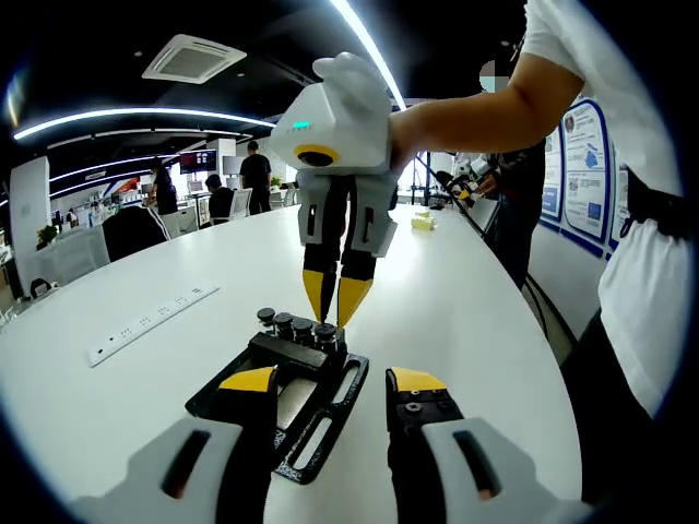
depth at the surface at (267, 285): 0.416 metres
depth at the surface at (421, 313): 0.325 metres
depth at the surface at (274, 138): 0.122 metres
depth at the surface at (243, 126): 5.072 metres
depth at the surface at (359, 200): 0.173 metres
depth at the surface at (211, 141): 5.269 metres
